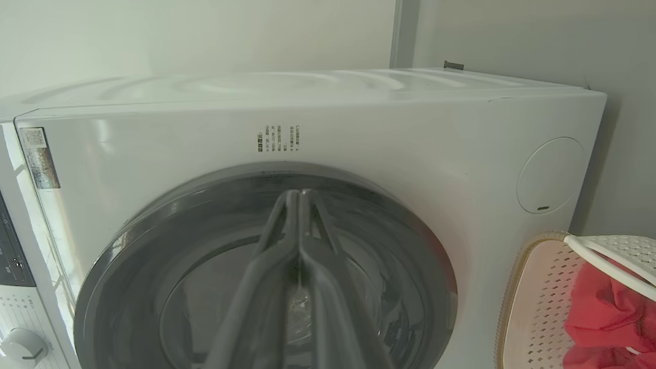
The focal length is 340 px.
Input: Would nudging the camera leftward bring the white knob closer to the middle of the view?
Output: Yes
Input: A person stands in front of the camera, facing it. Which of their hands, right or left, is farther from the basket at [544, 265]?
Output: Right
